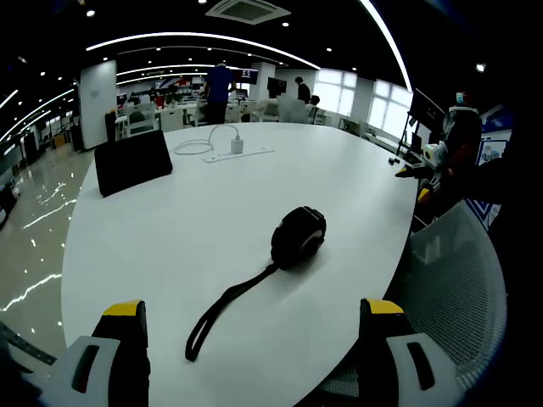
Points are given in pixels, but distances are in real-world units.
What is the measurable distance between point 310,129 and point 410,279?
4.345ft

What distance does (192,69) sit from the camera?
450.1 cm

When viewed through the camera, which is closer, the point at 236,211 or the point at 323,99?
the point at 236,211

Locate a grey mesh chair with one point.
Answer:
(458,281)

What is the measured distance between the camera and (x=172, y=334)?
0.165m

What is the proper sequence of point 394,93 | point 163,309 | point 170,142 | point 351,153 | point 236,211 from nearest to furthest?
point 163,309
point 236,211
point 170,142
point 351,153
point 394,93

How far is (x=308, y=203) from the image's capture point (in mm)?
417

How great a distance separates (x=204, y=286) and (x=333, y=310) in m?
0.185

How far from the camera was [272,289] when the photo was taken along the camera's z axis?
23.8 cm

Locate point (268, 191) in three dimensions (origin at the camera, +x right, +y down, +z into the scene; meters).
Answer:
(0.018, -0.057, 0.440)

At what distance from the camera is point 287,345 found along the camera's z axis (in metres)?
0.175

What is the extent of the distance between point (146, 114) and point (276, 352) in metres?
3.199

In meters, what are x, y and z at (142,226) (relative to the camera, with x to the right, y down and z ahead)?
(-0.230, 0.024, 0.297)

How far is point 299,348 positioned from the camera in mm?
171

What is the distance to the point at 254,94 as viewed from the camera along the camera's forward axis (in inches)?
216.10

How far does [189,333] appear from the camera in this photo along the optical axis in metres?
0.172

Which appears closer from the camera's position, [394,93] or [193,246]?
[193,246]

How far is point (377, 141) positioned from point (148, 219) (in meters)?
3.871
